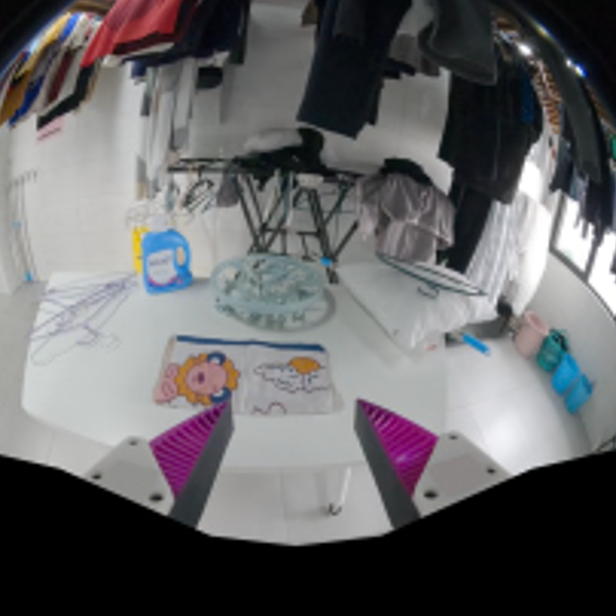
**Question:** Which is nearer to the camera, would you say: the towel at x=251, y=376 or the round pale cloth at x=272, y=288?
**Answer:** The towel.

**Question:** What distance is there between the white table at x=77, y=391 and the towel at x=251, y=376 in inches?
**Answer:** roughly 15.1 in

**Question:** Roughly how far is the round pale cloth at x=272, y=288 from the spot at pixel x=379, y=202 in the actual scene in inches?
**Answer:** 29.9 in

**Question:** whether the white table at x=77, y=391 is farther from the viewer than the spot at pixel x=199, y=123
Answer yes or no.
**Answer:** No.

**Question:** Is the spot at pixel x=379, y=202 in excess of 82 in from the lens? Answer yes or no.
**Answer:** No.

